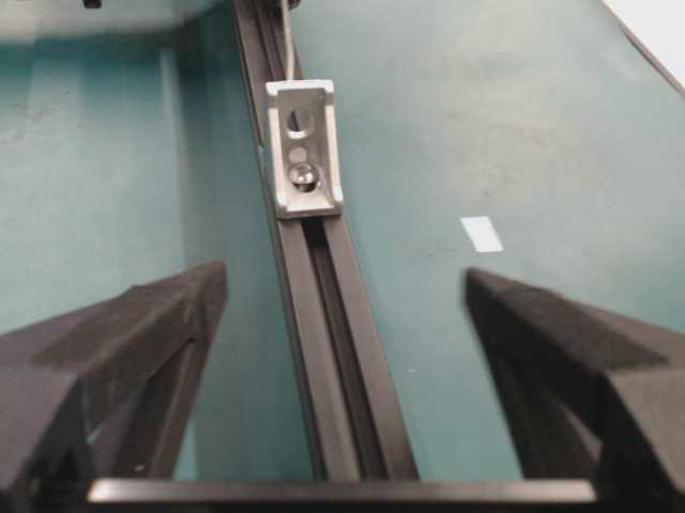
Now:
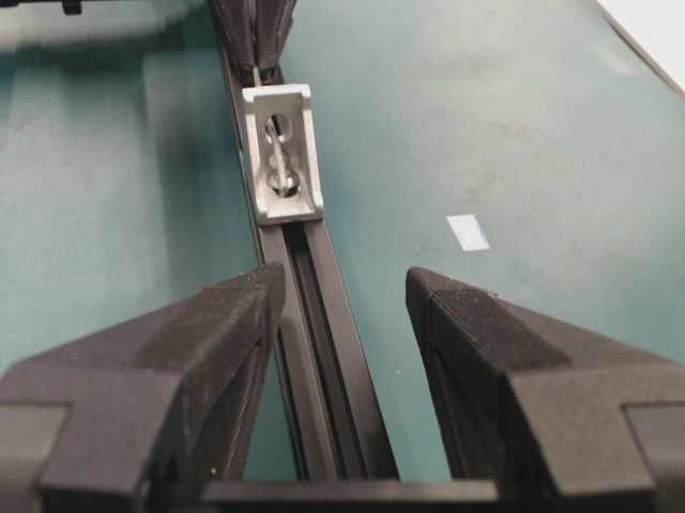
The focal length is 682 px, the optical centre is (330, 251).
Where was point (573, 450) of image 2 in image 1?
on the gripper
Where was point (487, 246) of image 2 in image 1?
[501, 248]
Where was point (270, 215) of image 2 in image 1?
[289, 209]
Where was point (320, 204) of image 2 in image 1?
[339, 199]
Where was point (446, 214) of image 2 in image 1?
[461, 215]
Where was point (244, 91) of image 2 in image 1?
[268, 85]
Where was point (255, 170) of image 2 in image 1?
[276, 163]
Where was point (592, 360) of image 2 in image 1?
on the gripper
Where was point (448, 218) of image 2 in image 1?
[463, 219]
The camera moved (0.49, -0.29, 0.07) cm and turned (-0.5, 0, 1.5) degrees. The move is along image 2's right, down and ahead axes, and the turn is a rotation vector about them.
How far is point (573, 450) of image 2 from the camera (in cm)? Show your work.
Match in image 1: it moves with the camera, so can't triangulate
Depth ~ 7.5 cm
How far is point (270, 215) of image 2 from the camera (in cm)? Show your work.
Match in image 1: (289, 209)
Lens distortion: small
Without the rotation = (289, 209) rotated by (0.5, 0, -1.5) degrees = (288, 204)
Parallax in x = 288 - 270 = 18 px
Pixels from centre = 288 - 330 = -42 px
Depth = (focal length * move right - pixels from centre * move ahead) / parallax = (682 * 0.49 - (-42) * 0.07) / 18 = (334.18 - (-2.94)) / 18 = 337.12 / 18 = 18.7 cm
